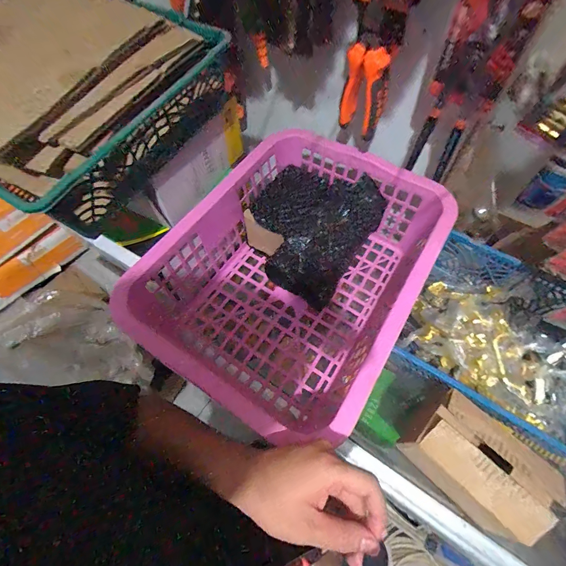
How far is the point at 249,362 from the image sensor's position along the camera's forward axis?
0.46 metres

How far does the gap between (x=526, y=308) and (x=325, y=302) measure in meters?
0.30

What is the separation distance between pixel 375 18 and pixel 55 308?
0.66m

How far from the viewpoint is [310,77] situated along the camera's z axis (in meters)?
0.52

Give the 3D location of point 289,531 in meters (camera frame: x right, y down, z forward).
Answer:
(0.005, 0.180, 0.225)

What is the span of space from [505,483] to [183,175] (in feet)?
1.64

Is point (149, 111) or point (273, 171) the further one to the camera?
point (273, 171)

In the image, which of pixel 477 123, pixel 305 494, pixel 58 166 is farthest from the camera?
pixel 477 123

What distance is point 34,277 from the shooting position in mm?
574

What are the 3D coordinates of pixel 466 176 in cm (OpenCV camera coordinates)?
(42.1, -24.5, 71.0)

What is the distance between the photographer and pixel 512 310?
0.47m

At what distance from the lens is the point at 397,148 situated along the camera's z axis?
51.7cm

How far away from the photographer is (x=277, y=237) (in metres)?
0.52

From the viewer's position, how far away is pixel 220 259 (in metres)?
0.52

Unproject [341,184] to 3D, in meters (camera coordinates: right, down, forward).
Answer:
(0.096, -0.161, 0.505)

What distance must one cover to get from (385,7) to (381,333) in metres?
0.34

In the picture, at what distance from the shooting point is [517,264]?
1.517ft

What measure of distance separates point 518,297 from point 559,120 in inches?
10.63

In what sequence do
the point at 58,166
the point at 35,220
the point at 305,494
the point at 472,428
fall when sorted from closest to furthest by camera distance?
the point at 305,494
the point at 58,166
the point at 472,428
the point at 35,220

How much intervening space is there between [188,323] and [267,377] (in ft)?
0.49

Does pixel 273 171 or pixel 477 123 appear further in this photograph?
pixel 273 171

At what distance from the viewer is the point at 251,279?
1.762 feet

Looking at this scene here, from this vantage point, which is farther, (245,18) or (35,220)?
(35,220)
